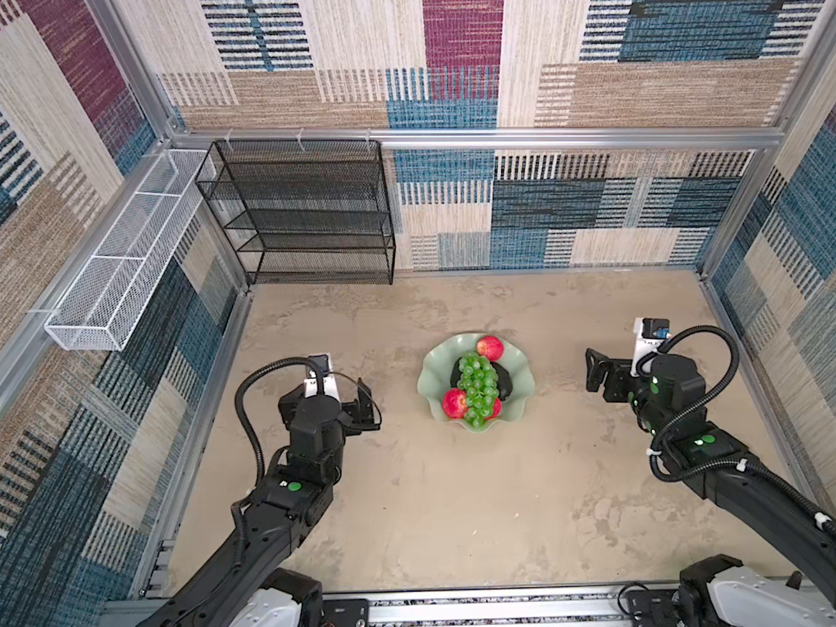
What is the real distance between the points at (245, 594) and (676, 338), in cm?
62.5
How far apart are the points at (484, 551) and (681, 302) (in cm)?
74.7
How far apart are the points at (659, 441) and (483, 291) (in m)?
0.650
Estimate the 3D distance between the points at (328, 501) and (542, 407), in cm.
51.2
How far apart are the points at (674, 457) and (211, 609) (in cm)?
54.1
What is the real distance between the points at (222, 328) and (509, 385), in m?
0.715
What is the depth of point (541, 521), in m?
0.847
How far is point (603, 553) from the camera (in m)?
0.819
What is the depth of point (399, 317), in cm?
115.2
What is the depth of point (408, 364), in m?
1.064
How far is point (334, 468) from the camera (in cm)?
65.6
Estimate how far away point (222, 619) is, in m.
0.471
